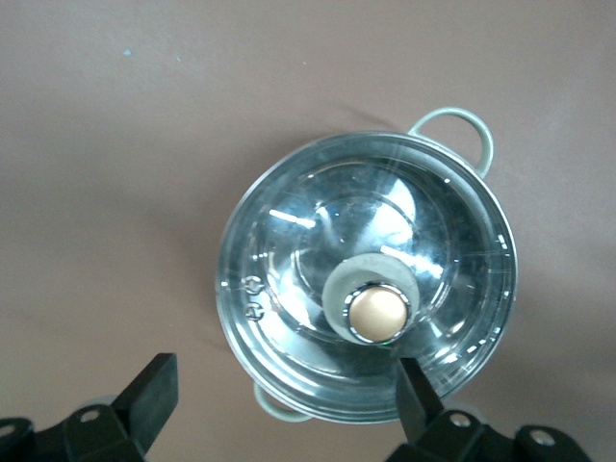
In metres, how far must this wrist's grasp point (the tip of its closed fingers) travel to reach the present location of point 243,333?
0.146

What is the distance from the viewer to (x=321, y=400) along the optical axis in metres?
0.323

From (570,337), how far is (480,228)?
260mm

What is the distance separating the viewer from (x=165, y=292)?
0.445 metres

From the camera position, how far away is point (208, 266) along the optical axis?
0.438 meters

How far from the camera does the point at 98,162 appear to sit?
41.7cm

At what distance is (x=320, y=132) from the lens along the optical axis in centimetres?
40.8

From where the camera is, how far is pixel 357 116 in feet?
1.327

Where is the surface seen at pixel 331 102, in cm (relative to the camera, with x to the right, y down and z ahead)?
(2.2, -14.3, 40.2)

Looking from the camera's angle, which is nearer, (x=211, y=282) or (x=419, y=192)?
(x=419, y=192)

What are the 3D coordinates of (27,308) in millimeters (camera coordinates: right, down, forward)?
(-346, 89, 451)

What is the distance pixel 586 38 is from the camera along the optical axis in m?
0.388

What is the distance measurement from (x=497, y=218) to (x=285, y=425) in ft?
1.204

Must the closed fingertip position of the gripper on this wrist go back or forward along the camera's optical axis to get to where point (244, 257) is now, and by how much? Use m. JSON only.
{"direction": "forward", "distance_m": 0.135}

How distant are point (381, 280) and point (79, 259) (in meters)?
0.374

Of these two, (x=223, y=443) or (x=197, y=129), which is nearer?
(x=197, y=129)

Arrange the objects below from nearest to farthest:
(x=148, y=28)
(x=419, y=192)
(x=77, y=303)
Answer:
(x=419, y=192) → (x=148, y=28) → (x=77, y=303)

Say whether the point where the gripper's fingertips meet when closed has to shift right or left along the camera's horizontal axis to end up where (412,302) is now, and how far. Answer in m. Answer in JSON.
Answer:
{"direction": "right", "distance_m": 0.078}

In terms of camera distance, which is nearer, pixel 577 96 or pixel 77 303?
pixel 577 96

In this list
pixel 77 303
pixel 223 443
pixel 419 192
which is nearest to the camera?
pixel 419 192

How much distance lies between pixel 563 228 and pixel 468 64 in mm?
216

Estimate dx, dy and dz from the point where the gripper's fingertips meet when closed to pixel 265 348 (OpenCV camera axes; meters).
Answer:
(-0.028, 0.034, 0.149)

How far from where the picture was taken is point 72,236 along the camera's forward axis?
43.3 cm

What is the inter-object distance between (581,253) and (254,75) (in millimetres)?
423

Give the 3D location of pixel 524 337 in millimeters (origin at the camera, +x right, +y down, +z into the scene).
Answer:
(260, 125, 451)

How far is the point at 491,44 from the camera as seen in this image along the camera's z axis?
15.33 inches

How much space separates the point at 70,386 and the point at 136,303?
14.7 centimetres
